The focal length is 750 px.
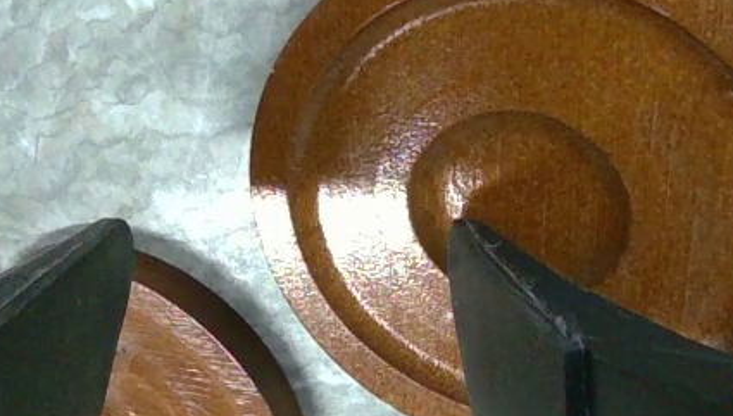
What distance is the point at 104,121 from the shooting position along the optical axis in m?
0.18

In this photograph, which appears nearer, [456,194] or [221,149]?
[456,194]

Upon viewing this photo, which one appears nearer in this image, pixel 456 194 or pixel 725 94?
pixel 725 94

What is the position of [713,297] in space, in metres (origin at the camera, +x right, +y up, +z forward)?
(0.063, -0.016, 0.142)

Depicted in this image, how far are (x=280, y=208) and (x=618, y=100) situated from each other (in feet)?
0.23

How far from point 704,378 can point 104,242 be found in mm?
97

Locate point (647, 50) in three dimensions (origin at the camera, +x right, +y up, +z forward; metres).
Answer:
(0.047, 0.026, 0.126)

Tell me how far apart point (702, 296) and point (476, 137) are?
0.163ft

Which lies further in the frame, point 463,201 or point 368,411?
point 368,411

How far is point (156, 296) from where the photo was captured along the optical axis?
18.5cm

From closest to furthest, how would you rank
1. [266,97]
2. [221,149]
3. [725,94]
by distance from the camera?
[725,94] → [266,97] → [221,149]

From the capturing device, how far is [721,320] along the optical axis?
14.3 cm

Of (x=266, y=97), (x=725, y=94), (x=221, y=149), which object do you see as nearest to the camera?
(x=725, y=94)

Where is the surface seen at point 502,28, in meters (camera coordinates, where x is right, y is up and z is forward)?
(0.024, 0.032, 0.132)

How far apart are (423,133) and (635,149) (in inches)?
1.51

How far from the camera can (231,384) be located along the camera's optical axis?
18.9 cm

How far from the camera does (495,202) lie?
14.8 cm

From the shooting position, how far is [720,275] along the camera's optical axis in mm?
139

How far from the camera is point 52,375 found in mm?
107

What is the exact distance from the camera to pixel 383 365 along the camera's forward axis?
17.0 cm

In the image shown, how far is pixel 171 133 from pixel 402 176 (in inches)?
2.33

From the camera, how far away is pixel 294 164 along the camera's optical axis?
156 mm

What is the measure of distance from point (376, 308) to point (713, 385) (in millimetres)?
104
